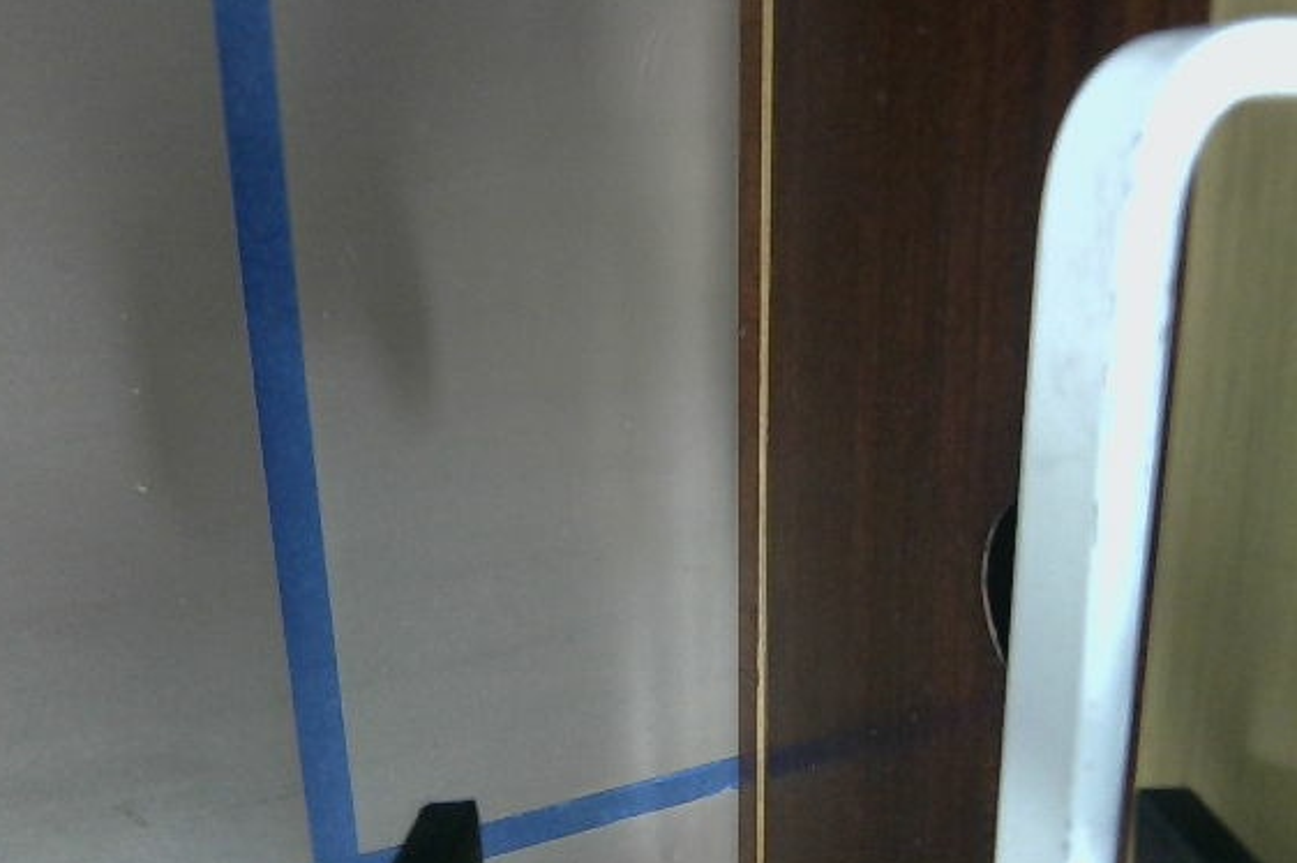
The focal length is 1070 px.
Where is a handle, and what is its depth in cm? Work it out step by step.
Position in the image: (1092, 527)
Endpoints: (995, 851), (1239, 21)
Size in the image = sqrt((1239 - 995)**2 + (851 - 21)**2) = 865 px
Actual size ~ 9.8 cm
Depth = focal length * actual size / size in the image = 1070 * 9.8 / 865 = 12.1 cm
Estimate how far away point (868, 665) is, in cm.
23.1
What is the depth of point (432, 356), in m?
0.236
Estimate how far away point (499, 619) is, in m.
0.257
